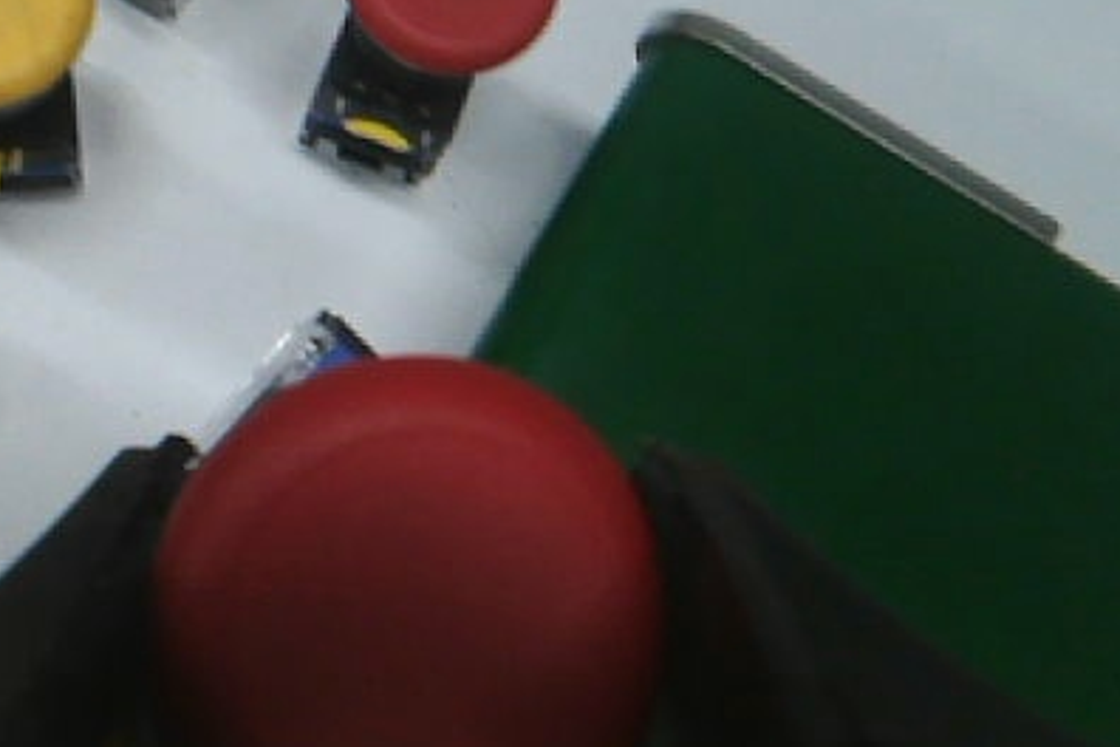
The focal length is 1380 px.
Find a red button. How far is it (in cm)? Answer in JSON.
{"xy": [411, 572], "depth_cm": 10.1}
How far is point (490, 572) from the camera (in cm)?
10.2
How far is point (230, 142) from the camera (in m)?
0.299
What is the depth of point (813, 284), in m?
0.239
